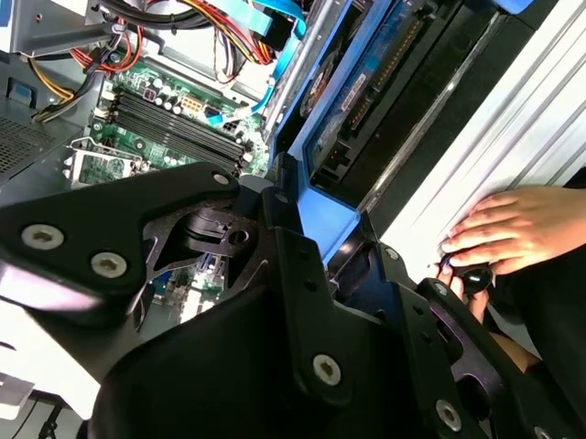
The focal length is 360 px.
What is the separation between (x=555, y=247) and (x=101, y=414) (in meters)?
0.485

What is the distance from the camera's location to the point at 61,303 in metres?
0.062

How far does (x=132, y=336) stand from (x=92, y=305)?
0.43 inches

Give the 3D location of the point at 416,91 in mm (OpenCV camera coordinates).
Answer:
(45, -45, 129)

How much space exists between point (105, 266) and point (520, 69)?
0.434 m

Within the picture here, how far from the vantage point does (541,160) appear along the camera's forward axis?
41.9cm

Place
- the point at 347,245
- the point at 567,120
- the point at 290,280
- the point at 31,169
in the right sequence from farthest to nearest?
the point at 567,120
the point at 31,169
the point at 347,245
the point at 290,280

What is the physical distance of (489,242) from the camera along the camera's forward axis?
0.425 meters

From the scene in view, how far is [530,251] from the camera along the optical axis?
410 mm

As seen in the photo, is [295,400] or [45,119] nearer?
[295,400]

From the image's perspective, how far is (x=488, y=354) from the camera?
9.9cm

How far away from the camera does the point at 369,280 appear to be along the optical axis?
12.0 cm

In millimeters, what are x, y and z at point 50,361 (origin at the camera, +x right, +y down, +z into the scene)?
(-43, 25, 63)

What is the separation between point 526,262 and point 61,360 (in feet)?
1.602

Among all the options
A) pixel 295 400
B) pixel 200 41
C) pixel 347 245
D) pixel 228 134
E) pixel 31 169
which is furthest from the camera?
pixel 228 134

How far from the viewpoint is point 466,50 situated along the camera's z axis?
12.2cm

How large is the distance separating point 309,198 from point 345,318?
60 millimetres

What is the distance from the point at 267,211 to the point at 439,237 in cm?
41.6

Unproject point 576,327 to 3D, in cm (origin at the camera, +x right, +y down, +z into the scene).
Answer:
(40.8, 15.8, 51.4)

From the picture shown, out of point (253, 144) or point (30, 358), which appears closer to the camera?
point (30, 358)

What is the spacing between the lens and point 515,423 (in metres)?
0.083

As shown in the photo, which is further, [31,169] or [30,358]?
[31,169]

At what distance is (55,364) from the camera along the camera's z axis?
0.063 metres
